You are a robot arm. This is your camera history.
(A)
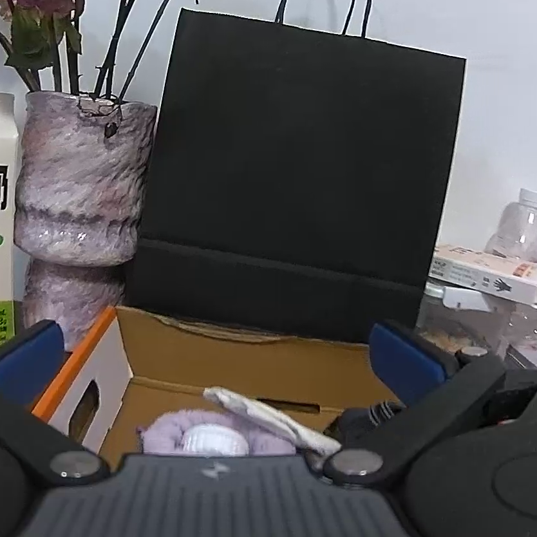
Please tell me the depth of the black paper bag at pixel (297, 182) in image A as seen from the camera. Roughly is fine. 39 cm
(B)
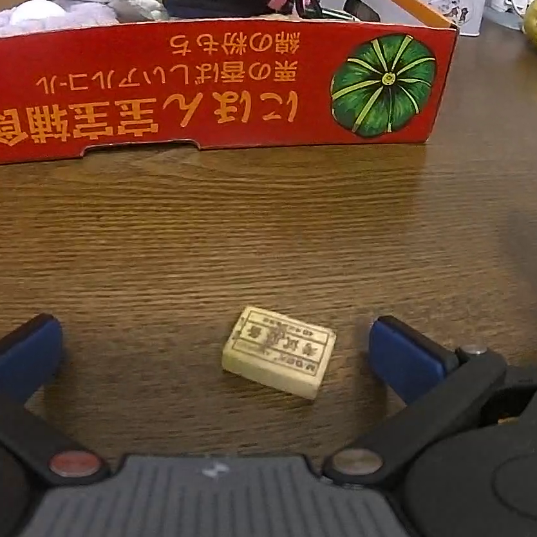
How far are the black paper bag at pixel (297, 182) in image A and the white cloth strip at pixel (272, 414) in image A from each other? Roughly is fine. 20 cm
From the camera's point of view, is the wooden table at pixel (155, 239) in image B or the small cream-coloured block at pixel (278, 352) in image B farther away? The wooden table
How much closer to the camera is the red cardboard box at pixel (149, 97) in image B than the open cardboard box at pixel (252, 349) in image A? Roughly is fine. 17 cm
